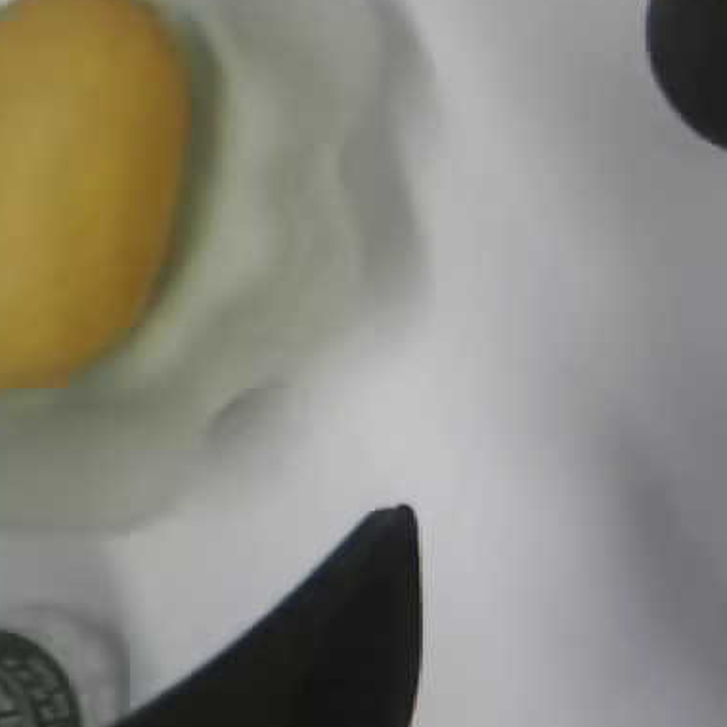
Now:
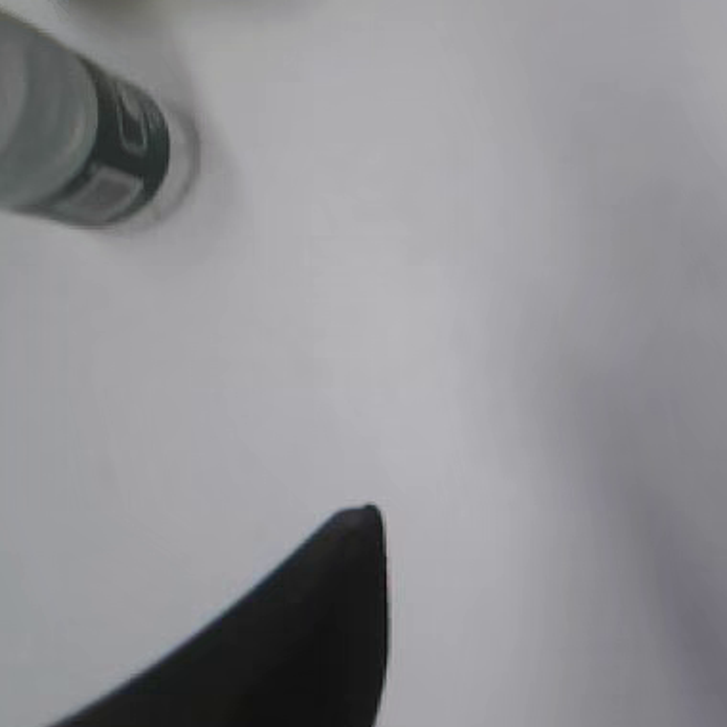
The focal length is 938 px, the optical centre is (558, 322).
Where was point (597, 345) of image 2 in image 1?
out of view
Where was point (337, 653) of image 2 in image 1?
on the gripper
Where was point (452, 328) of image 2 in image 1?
out of view
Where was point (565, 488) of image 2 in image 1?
out of view
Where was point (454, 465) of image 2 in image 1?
out of view
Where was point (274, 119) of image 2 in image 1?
hidden
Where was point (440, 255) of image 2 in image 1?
out of view
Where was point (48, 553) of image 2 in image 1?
out of view
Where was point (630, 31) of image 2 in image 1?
[653, 569]
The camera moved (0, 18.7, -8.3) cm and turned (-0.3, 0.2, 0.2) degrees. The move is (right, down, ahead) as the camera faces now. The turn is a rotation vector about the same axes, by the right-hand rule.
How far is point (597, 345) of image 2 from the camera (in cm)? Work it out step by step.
In image 1: out of view, so can't triangulate
Depth by eye ≈ 36.8 cm
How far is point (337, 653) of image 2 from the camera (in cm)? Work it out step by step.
In image 1: it moves with the camera, so can't triangulate
Depth by eye ≈ 9.9 cm
